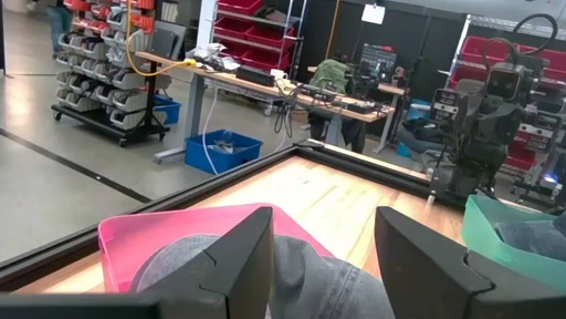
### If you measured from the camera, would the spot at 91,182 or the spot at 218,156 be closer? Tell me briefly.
The spot at 91,182 is closest.

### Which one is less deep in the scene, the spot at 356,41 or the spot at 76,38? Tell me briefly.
The spot at 76,38, I think.

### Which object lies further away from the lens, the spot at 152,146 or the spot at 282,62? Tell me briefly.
The spot at 282,62 lies farther out.

